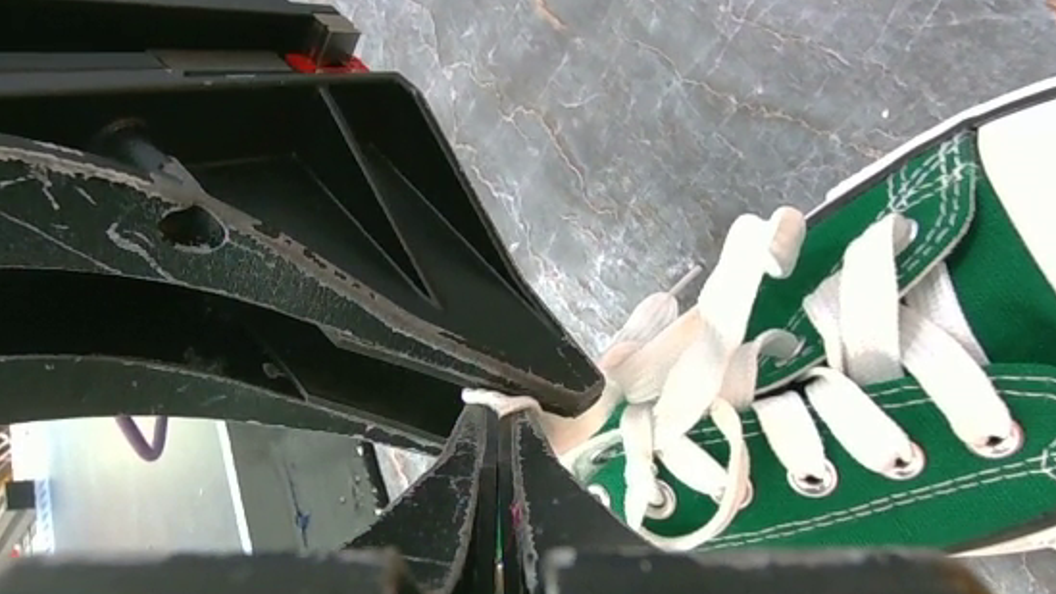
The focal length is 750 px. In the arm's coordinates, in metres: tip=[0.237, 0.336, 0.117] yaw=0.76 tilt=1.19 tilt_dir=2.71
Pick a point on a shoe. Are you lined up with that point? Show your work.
Shoe: pixel (897, 364)
Spot straight below the gripper: (613, 421)
Gap right in the image ≈ 0.058 m
Gap up in the image ≈ 0.009 m
Image right, in the arm's axes = (cos(yaw), sin(yaw)) = (cos(0.76), sin(0.76)) = (0.725, 0.689)
Image up, in the arm's axes = (-sin(yaw), cos(yaw)) = (-0.689, 0.725)
Move = gap right × image right + gap up × image up = 0.058 × (0.725, 0.689) + 0.009 × (-0.689, 0.725) = (0.036, 0.046) m
Target = tip + move = (0.237, 0.336) + (0.036, 0.046) = (0.273, 0.382) m
Length of the move = √(0.036² + 0.046²) = 0.058 m
Lined up (within 0.02 m)? 0.058 ≥ 0.02, so no
